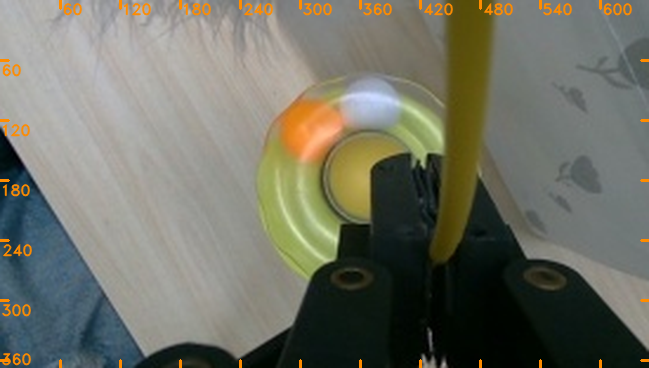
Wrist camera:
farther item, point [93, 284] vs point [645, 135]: point [93, 284]
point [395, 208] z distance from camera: 9.3 centimeters
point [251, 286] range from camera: 34.1 centimeters
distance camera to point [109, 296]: 34.0 centimeters
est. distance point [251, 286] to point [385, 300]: 28.1 centimeters
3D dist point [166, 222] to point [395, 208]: 26.9 centimeters
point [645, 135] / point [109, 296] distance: 31.2 centimeters
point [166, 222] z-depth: 33.7 centimeters
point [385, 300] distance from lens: 7.0 centimeters
